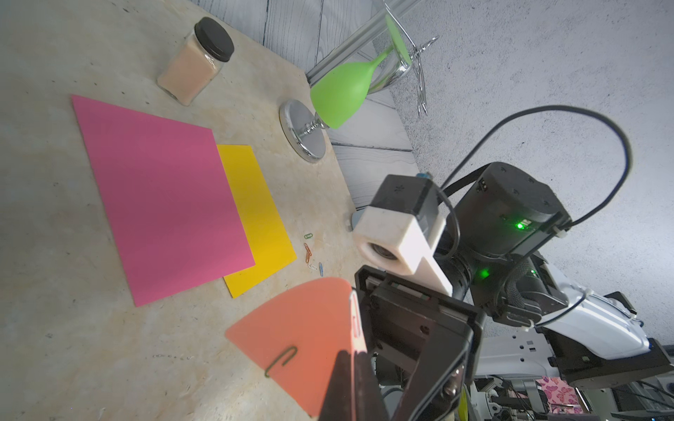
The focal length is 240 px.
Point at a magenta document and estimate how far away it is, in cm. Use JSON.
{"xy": [163, 204], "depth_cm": 27.2}
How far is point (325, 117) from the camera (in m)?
0.433
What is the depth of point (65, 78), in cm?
23.2
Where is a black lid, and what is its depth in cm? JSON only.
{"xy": [215, 39], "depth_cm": 28.1}
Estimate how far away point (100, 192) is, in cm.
22.8
